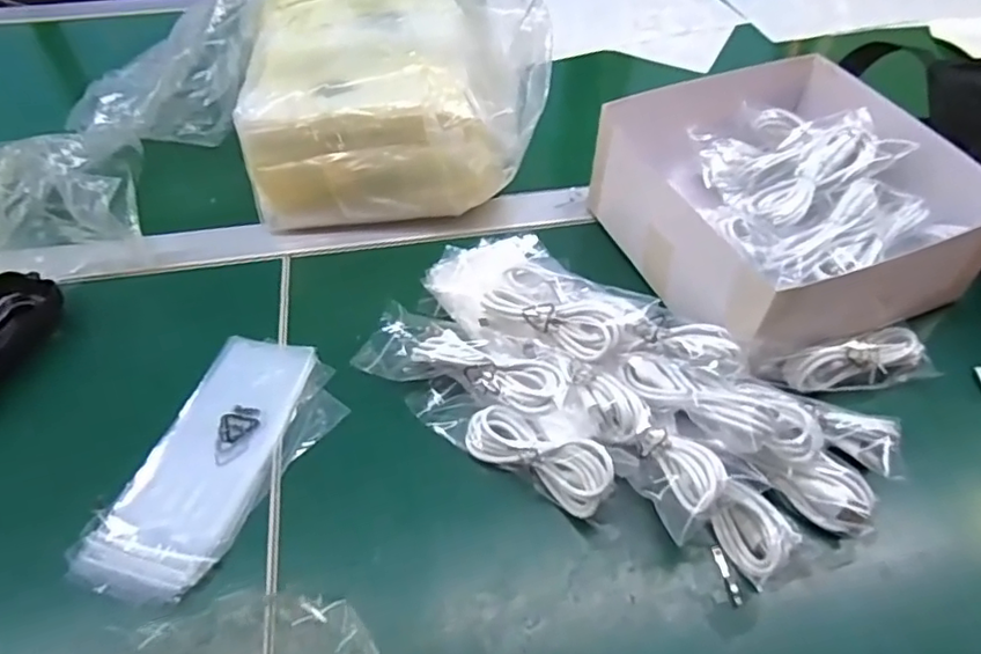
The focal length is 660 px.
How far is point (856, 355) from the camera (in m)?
0.41
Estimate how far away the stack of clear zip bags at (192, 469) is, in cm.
39.9
